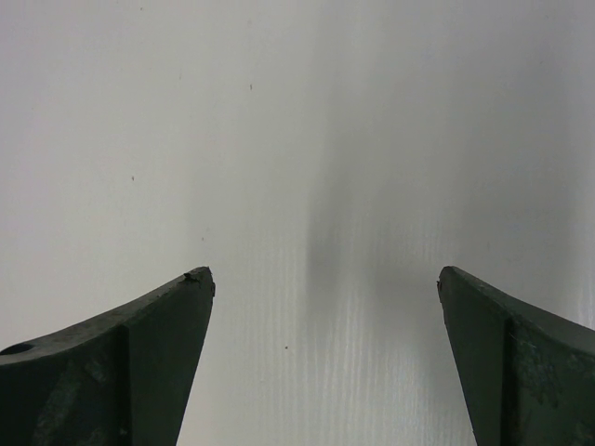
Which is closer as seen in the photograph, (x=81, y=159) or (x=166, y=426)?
(x=166, y=426)

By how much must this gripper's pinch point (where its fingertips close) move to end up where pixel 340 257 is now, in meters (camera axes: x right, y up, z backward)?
(0.018, -0.003, -0.101)

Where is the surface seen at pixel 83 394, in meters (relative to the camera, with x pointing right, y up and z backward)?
(-0.039, -0.031, -0.076)

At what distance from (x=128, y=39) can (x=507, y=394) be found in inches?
14.26

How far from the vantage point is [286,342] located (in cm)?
26.0

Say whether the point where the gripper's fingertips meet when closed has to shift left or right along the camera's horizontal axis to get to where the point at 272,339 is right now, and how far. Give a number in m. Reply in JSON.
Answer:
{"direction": "left", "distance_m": 0.025}

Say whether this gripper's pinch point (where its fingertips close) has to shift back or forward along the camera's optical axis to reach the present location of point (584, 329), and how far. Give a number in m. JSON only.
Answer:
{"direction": "back", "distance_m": 0.068}

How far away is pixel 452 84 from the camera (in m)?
0.232

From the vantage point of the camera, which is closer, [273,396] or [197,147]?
[273,396]

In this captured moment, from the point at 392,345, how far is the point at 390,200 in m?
0.086

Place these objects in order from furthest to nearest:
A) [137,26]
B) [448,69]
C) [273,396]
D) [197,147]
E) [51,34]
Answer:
[51,34], [137,26], [197,147], [273,396], [448,69]

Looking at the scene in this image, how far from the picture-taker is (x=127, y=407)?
9.1 centimetres

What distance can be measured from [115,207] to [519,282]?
0.957 ft

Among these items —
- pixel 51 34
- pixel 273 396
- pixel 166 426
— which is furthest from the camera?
pixel 51 34

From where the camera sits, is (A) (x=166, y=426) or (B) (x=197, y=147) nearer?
(A) (x=166, y=426)

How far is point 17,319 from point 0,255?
0.061 meters

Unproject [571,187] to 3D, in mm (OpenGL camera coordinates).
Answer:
(145, 19, -202)

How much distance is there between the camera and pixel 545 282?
0.204 m

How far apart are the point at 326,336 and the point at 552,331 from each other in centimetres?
17.8

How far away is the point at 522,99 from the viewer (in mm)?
216

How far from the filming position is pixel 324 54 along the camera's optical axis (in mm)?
266

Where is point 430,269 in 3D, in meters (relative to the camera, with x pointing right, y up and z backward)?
(0.077, -0.027, -0.228)

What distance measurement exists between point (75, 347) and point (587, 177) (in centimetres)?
23.4

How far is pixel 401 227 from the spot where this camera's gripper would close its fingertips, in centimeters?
10.3

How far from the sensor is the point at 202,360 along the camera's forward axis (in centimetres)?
28.4

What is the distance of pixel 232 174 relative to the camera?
28.6 cm

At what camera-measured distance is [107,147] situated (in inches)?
13.22
